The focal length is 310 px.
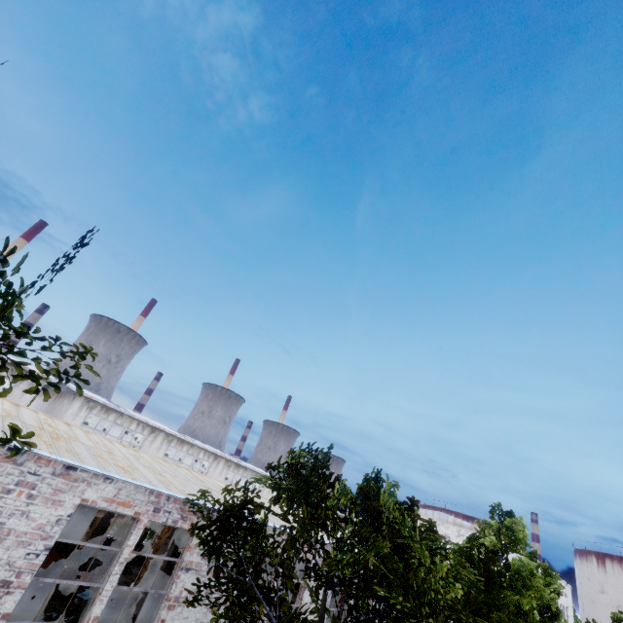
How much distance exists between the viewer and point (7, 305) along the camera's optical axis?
2779 mm

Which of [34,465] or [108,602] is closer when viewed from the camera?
[34,465]

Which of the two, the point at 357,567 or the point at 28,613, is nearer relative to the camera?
the point at 357,567

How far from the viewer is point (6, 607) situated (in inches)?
263

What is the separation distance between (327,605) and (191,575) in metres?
7.70

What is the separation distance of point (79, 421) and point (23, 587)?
23064 mm

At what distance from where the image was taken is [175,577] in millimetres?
9297

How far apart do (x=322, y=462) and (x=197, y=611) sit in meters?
6.83

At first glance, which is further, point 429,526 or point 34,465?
point 34,465

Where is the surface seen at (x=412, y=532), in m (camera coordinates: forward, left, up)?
(6.58, -2.13, -4.68)

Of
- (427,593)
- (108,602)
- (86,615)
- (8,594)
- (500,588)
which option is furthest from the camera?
(108,602)

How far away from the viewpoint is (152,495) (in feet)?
29.8

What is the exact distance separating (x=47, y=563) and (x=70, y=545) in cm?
323

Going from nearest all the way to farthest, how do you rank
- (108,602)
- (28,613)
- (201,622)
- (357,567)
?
(357,567) → (201,622) → (28,613) → (108,602)

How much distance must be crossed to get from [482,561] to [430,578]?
31.9 feet

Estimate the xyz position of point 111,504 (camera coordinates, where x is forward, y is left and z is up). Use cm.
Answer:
(832, 534, -516)

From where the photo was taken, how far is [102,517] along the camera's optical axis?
50.6ft

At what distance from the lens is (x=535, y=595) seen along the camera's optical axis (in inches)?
648

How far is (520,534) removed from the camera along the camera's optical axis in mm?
17859

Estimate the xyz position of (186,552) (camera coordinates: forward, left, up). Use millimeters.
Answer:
(9625, 3865, -7444)

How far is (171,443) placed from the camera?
3111cm

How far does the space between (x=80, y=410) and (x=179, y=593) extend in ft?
74.4

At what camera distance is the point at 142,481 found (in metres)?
9.16
